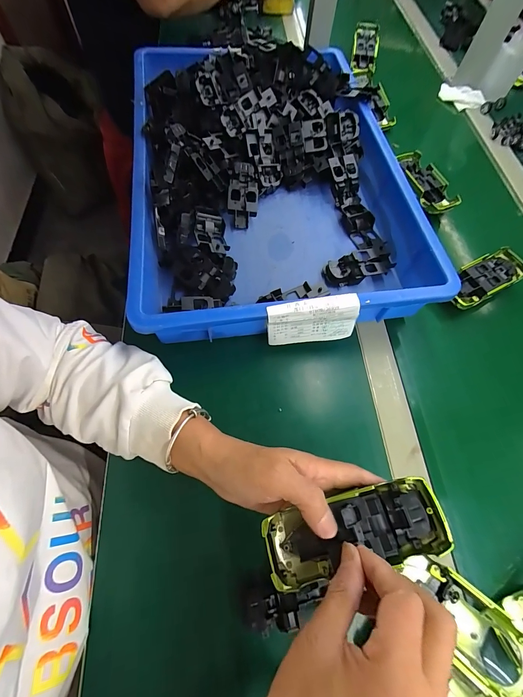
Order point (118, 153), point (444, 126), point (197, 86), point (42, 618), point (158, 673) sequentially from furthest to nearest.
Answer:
point (118, 153) → point (444, 126) → point (197, 86) → point (158, 673) → point (42, 618)

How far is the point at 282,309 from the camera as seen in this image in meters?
0.32

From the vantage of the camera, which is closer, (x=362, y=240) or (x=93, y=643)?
(x=93, y=643)

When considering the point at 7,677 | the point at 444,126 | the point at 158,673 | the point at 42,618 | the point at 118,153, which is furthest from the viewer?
the point at 118,153

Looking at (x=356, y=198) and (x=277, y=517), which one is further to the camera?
(x=356, y=198)

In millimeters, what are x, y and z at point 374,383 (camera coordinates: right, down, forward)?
(139, 43, 375)

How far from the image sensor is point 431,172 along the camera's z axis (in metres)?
0.52

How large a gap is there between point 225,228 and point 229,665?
1.603ft

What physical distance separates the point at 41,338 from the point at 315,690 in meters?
0.31

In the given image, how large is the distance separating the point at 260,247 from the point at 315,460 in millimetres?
313

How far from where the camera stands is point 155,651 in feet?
0.92

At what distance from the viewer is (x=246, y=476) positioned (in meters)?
0.23

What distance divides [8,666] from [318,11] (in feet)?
2.92

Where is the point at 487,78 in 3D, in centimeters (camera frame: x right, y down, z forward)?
(48.0, -57.4, 65.1)

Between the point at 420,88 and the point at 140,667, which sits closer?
the point at 140,667

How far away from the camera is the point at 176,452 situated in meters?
0.27

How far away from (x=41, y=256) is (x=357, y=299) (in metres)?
1.44

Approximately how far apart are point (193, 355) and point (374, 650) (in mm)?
320

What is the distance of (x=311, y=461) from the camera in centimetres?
24.2

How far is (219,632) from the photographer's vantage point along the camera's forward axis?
28.8 centimetres

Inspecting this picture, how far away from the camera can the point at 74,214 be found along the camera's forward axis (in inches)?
52.99

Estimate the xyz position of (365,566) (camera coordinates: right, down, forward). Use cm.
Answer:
(6.8, 14.3, 20.1)

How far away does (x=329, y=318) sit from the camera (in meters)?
0.34
